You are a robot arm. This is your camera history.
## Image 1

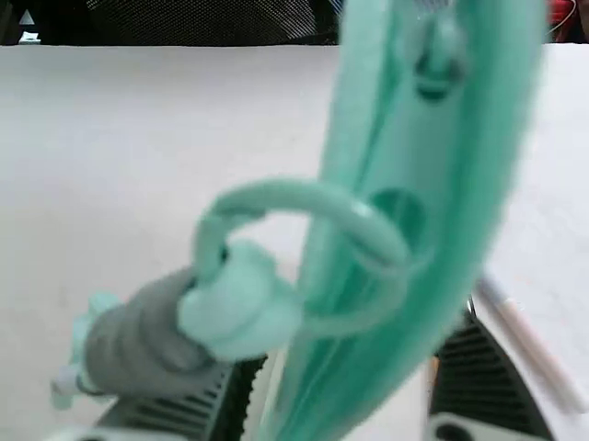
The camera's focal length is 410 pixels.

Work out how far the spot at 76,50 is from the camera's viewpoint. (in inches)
16.0 inches
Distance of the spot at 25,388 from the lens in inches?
8.5 inches
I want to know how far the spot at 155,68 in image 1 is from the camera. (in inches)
15.9 inches
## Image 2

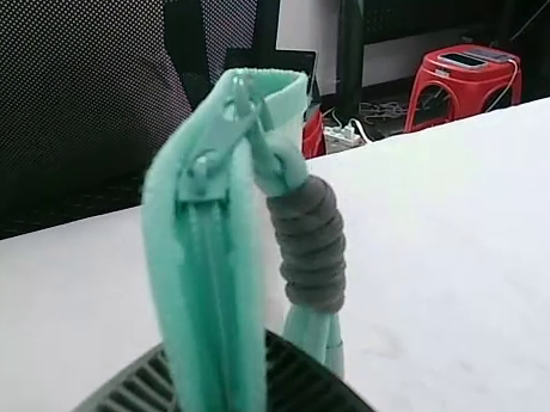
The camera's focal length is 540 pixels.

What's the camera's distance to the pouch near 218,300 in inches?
3.7 inches
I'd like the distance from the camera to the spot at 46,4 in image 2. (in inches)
23.3 inches
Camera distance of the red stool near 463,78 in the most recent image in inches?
75.2 inches
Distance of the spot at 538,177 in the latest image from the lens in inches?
18.6 inches
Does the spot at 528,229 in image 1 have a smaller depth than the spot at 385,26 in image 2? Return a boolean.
True
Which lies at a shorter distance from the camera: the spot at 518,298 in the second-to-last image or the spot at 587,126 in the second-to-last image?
The spot at 518,298 in the second-to-last image
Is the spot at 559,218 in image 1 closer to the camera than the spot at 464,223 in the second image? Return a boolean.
True
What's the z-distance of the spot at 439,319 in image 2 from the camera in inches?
13.6 inches
